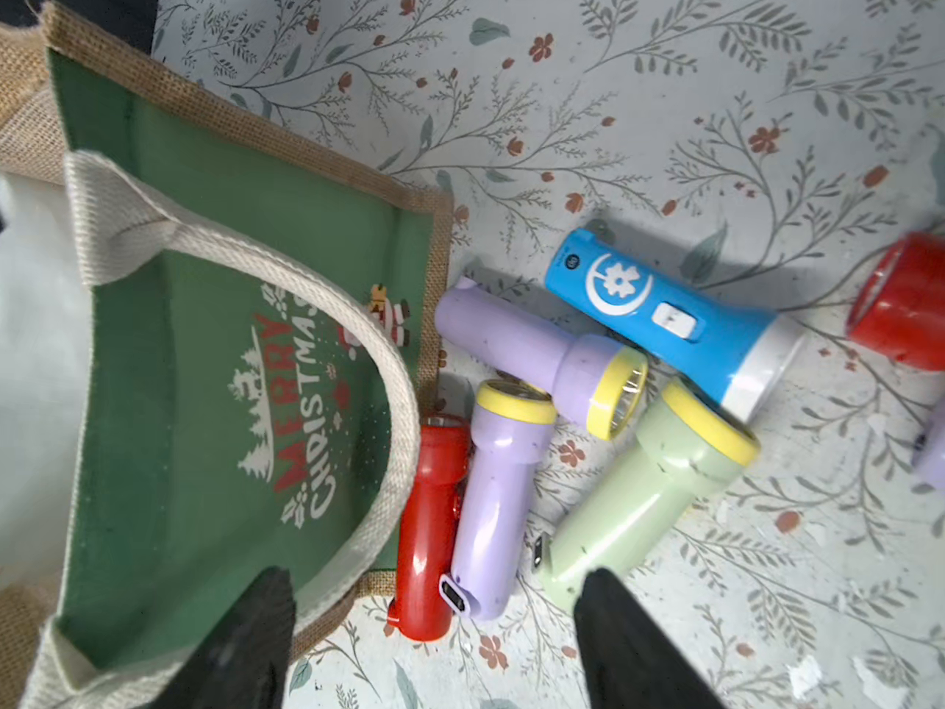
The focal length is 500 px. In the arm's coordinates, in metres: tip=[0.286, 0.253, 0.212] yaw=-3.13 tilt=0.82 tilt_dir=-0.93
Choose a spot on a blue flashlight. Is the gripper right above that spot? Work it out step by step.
Blue flashlight: at (665, 318)
Going straight down, the gripper lands at: (628, 488)
Offset right in the image ≈ 0.021 m
Offset up in the image ≈ 0.073 m
Image right, in the arm's axes = (cos(yaw), sin(yaw)) = (cos(-3.13), sin(-3.13)) = (-1.000, -0.012)
Image up, in the arm's axes = (-sin(yaw), cos(yaw)) = (0.012, -1.000)
Move = offset right * image right + offset up * image up = 0.021 * (-1.000, -0.012) + 0.073 * (0.012, -1.000) = (-0.020, -0.073) m
New position = tip + move = (0.286, 0.253) + (-0.020, -0.073) = (0.266, 0.180) m
Length of the move = sqrt((-0.020)^2 + (-0.073)^2) = 0.076 m
Lined up (within 0.02 m)? 0.076 >= 0.02, so no
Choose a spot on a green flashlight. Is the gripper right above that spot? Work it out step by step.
Green flashlight: at (643, 493)
Going straight down, the gripper lands at: (628, 488)
Offset right in the image ≈ 0.006 m
Offset up in the image ≈ -0.001 m
Image right, in the arm's axes = (cos(yaw), sin(yaw)) = (cos(-3.13), sin(-3.13)) = (-1.000, -0.012)
Image up, in the arm's axes = (-sin(yaw), cos(yaw)) = (0.012, -1.000)
Move = offset right * image right + offset up * image up = 0.006 * (-1.000, -0.012) + (-0.001) * (0.012, -1.000) = (-0.006, 0.001) m
New position = tip + move = (0.286, 0.253) + (-0.006, 0.001) = (0.280, 0.254) m
Length of the move = sqrt((-0.006)^2 + 0.001^2) = 0.006 m
Lined up (within 0.02 m)? 0.006 < 0.02, so yes
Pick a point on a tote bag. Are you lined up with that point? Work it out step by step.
Tote bag: at (215, 379)
Going straight down, the gripper lands at: (628, 488)
Offset right in the image ≈ -0.116 m
Offset up in the image ≈ 0.043 m
Image right, in the arm's axes = (cos(yaw), sin(yaw)) = (cos(-3.13), sin(-3.13)) = (-1.000, -0.012)
Image up, in the arm's axes = (-sin(yaw), cos(yaw)) = (0.012, -1.000)
Move = offset right * image right + offset up * image up = -0.116 * (-1.000, -0.012) + 0.043 * (0.012, -1.000) = (0.117, -0.042) m
New position = tip + move = (0.286, 0.253) + (0.117, -0.042) = (0.403, 0.211) m
Length of the move = sqrt(0.117^2 + (-0.042)^2) = 0.124 m
Lined up (within 0.02 m)? 0.124 >= 0.02, so no
